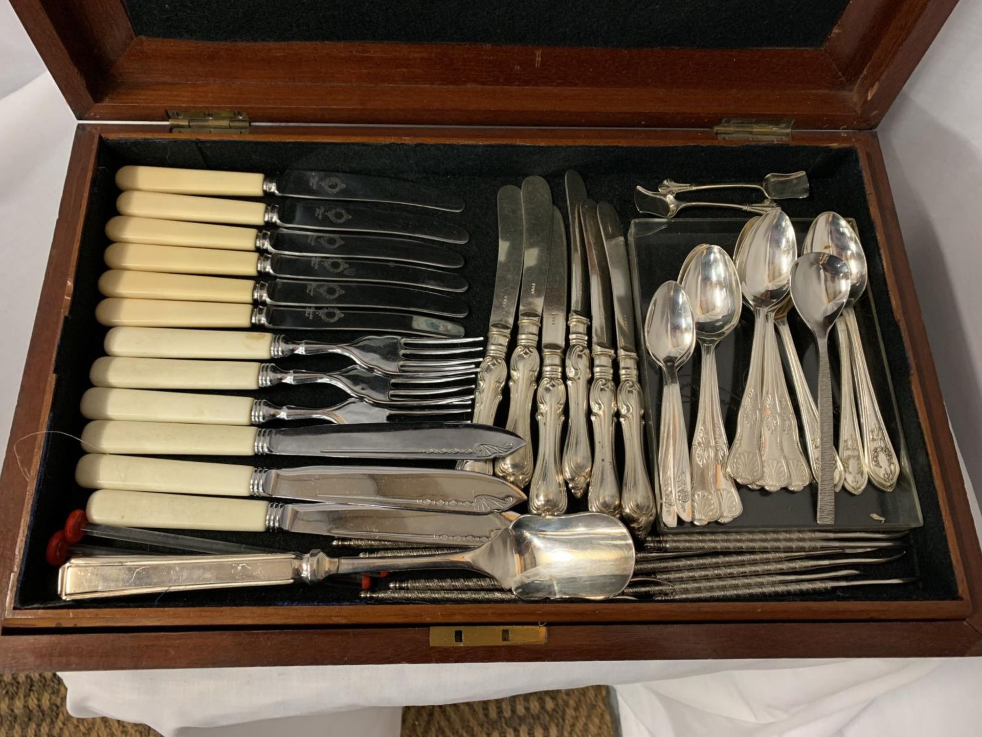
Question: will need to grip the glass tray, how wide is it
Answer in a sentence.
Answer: The real width of the glass tray is roughly 13.7 centimeters.

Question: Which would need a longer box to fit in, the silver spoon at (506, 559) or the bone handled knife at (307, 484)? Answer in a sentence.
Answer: Of the silver spoon at (506, 559) and the bone handled knife at (307, 484), the bigger one in real life is the silver spoon.

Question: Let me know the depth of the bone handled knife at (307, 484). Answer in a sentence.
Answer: The depth of the bone handled knife at (307, 484) is 38.5 centimeters.

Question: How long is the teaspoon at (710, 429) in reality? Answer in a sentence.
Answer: The longest measurement of the teaspoon at (710, 429) is around 13.3 centimeters.

